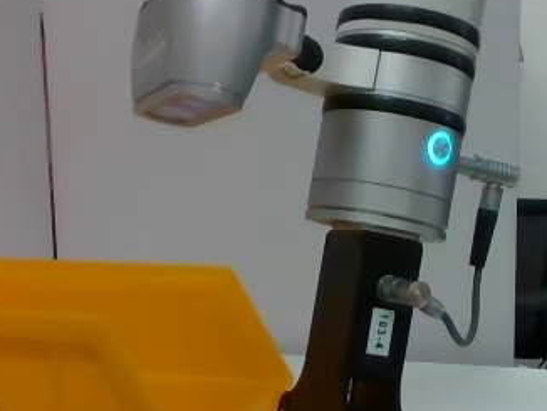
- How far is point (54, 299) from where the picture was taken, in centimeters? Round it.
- 57 cm
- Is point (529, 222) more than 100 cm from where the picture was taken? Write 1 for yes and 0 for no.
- 1
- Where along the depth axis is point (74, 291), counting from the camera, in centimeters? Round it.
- 57 cm
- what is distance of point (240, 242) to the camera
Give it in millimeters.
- 876 mm
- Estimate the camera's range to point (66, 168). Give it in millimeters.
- 909 mm
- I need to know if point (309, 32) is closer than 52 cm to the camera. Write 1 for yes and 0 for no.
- 0
